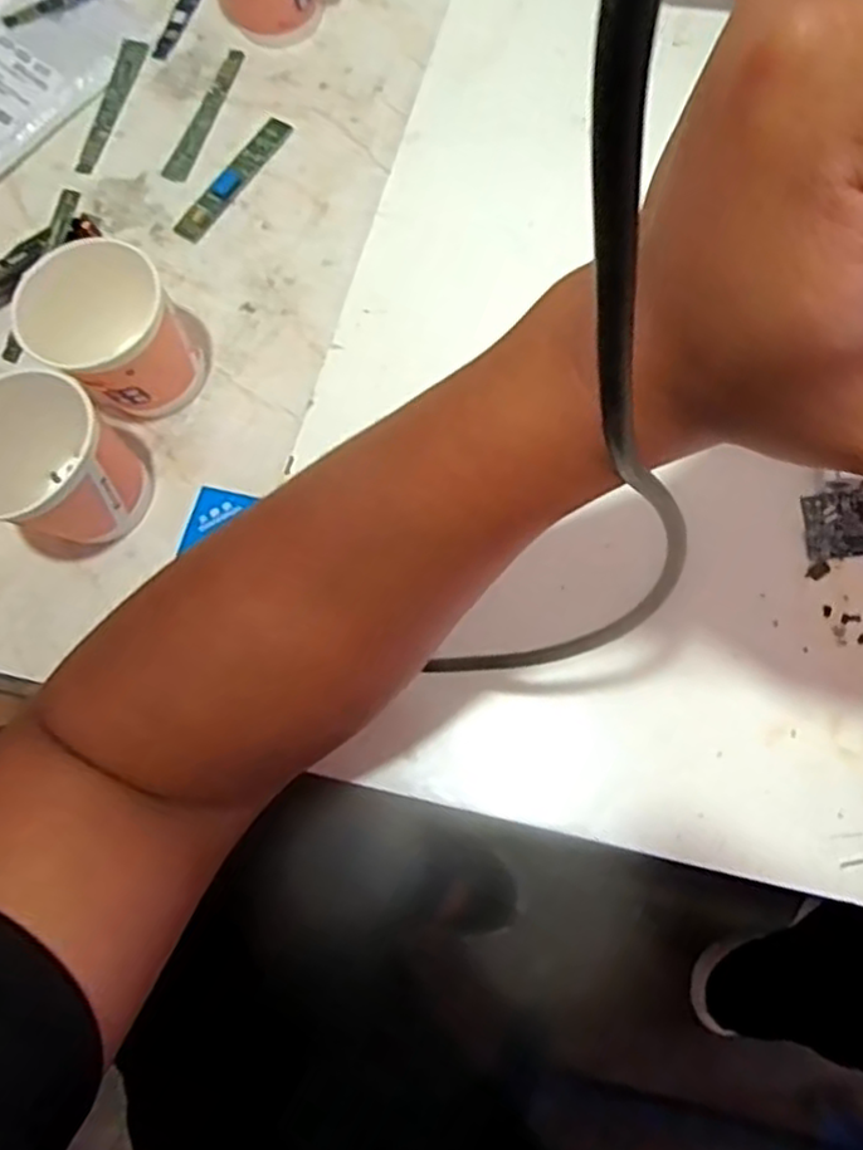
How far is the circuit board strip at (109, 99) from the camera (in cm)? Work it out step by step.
Endpoints: (139, 40), (78, 173)
Physical span ~ 9.1 cm
Apparent span = sqrt((139 - 78)**2 + (173 - 40)**2) = 146 px
Focal length ~ 830 px
Distance from the camera = focal length * physical span / apparent span = 830 * 9.1 / 146 = 51.7 cm
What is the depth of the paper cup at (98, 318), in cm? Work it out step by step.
Endpoints: (28, 270), (204, 384)
Physical span ~ 10.5 cm
Apparent span = sqrt((204 - 28)**2 + (384 - 270)**2) = 210 px
Distance from the camera = focal length * physical span / apparent span = 830 * 10.5 / 210 = 41.5 cm
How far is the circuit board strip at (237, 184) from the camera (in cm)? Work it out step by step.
Endpoints: (284, 121), (182, 237)
Physical span ~ 9.2 cm
Apparent span = sqrt((284 - 182)**2 + (237 - 121)**2) = 154 px
Distance from the camera = focal length * physical span / apparent span = 830 * 9.2 / 154 = 49.6 cm
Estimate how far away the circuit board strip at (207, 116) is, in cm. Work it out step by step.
Endpoints: (242, 52), (170, 181)
Physical span ~ 9.1 cm
Apparent span = sqrt((242 - 170)**2 + (181 - 52)**2) = 148 px
Distance from the camera = focal length * physical span / apparent span = 830 * 9.1 / 148 = 51.0 cm
